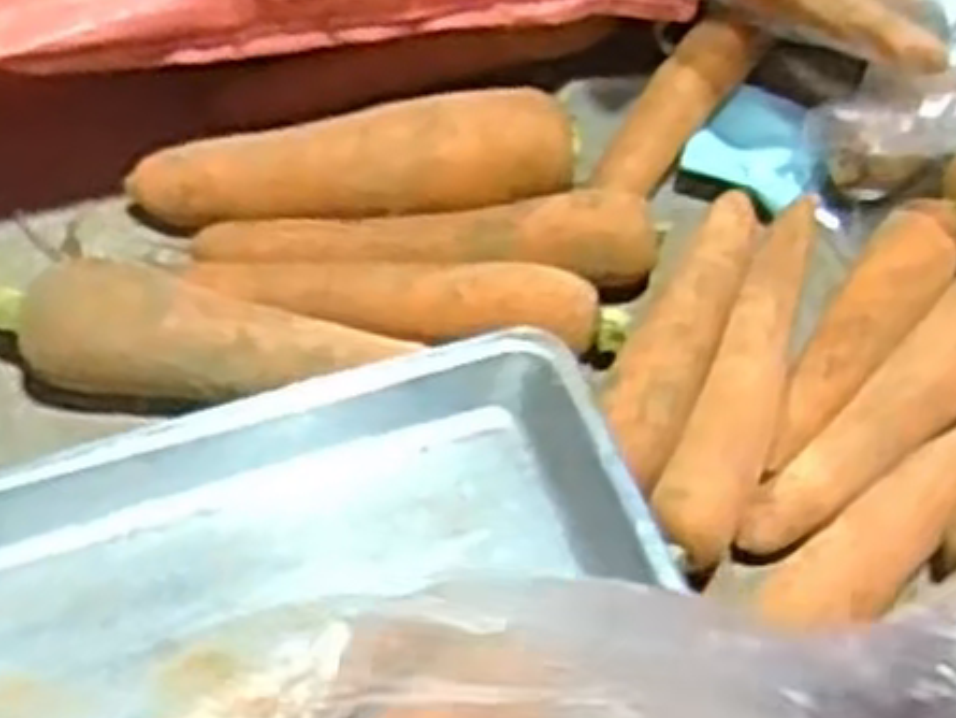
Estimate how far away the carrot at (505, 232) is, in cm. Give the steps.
Edges: (206, 227), (658, 260)
True size ≈ 20.8 cm
Size in the image = √((658 - 206)² + (260 - 227)²) = 453 px
Focal length ≈ 1620 px
Distance from the camera = focal length × true size / size in the image = 1620 × 20.8 / 453 = 74.4 cm
